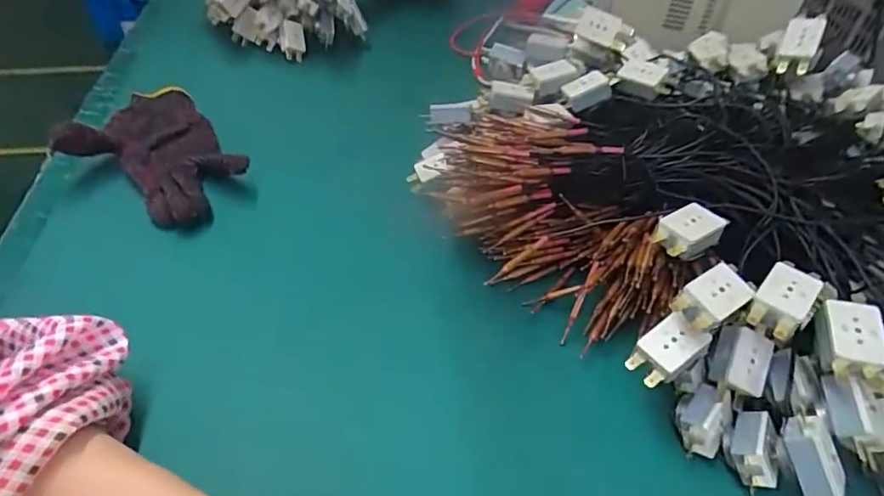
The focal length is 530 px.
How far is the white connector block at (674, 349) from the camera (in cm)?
33.3
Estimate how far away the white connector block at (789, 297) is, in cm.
31.6
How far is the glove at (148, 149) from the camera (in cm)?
48.3
